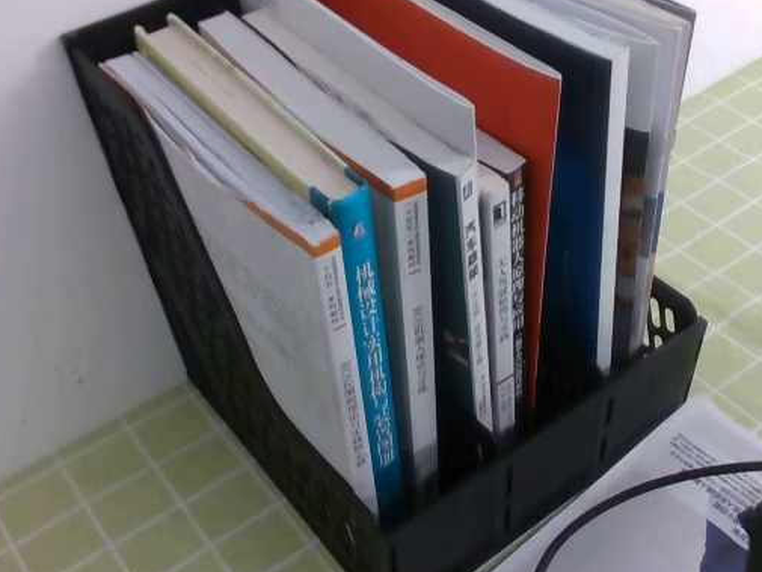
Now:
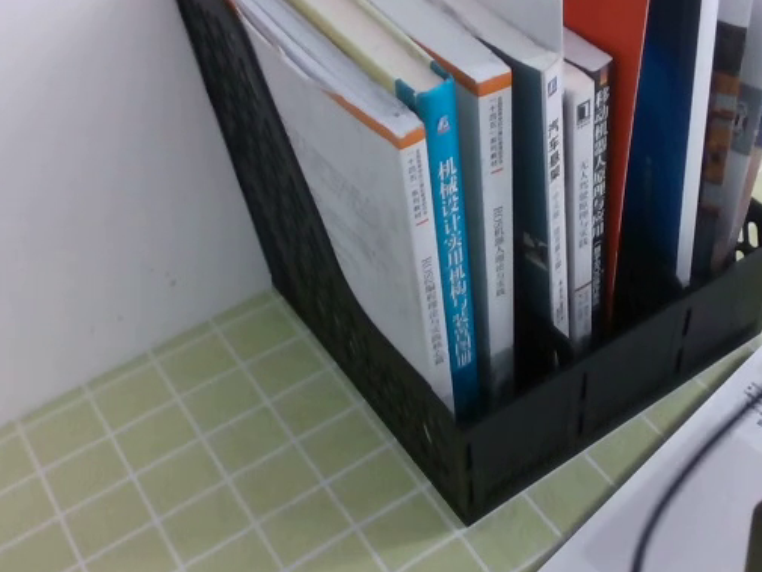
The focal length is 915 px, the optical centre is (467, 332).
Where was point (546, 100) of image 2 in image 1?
[463, 203]
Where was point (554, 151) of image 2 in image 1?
[472, 251]
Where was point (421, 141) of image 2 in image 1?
[337, 248]
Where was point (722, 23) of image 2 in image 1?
[628, 129]
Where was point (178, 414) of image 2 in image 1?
[86, 520]
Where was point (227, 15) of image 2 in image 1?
[135, 118]
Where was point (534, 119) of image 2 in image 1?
[451, 222]
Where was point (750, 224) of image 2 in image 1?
[666, 310]
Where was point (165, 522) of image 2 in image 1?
out of view
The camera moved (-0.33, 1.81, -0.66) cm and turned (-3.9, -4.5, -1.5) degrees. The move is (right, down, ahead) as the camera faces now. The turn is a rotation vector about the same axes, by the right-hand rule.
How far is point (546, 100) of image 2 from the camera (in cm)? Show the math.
In image 1: (463, 203)
Lens distortion: small
Without the rotation = (463, 203) rotated by (3.9, 4.5, 1.5) degrees = (540, 139)
Parallax in y = 139 − 100 = 39 px
Pixels from centre = 139 − 332 = -193 px
Depth = (focal length × move down − pixels from centre × move ahead) / parallax = (915 × 1.81 − (-193) × (-0.66)) / 39 = (1656.15 − 127.38) / 39 = 1528.77 / 39 = 39.2 cm
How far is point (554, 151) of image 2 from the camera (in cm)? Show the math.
In image 1: (472, 251)
Lens distortion: small
Without the rotation = (472, 251) rotated by (3.9, 4.5, 1.5) degrees = (547, 188)
Parallax in y = 188 − 151 = 37 px
Pixels from centre = 188 − 332 = -144 px
Depth = (focal length × move down − pixels from centre × move ahead) / parallax = (915 × 1.81 − (-144) × (-0.66)) / 37 = (1656.15 − 95.04) / 37 = 1561.11 / 37 = 42.2 cm
